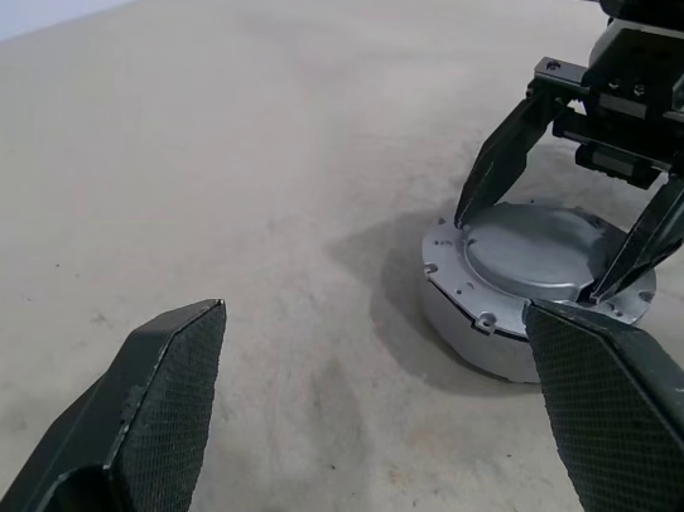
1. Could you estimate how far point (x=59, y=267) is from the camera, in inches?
9.5 in
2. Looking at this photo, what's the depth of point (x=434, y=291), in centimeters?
19.3 cm
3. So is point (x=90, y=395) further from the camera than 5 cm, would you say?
yes
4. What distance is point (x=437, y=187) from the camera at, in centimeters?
28.4 cm
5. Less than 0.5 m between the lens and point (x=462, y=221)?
yes
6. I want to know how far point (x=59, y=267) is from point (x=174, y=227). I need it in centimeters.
5.9 cm
